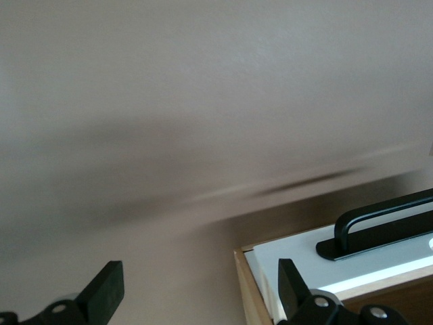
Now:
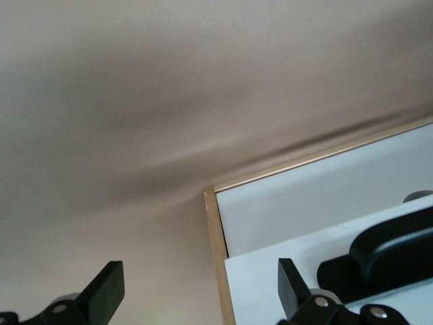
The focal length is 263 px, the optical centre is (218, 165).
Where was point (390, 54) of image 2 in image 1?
[357, 170]
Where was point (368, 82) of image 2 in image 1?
[345, 185]
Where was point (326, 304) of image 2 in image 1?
on the gripper
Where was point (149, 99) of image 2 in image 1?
[211, 183]
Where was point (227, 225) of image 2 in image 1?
[255, 272]
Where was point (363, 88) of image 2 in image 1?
[342, 188]
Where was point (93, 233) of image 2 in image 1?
[145, 276]
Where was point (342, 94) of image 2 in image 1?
[329, 190]
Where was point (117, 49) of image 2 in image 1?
[200, 152]
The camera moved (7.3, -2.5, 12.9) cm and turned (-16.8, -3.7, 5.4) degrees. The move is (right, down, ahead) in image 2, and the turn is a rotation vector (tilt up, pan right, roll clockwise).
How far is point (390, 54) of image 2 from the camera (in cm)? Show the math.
Match in image 1: (357, 170)
Lens distortion: small
Without the rotation = (357, 170) rotated by (16.8, 3.7, -5.4) degrees = (383, 74)
Disparity in y = 74 - 54 = 20 px
Pixels from centre = 74 - 165 = -91 px
Depth = (focal length * move down - pixels from centre * move ahead) / disparity = (263 * (-2.5) - (-91) * 12.9) / 20 = (-657.5 - (-1173.9)) / 20 = 516.4 / 20 = 25.8 cm
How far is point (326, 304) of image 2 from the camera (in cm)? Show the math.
Match in image 1: it moves with the camera, so can't triangulate
Depth ≈ 10.1 cm
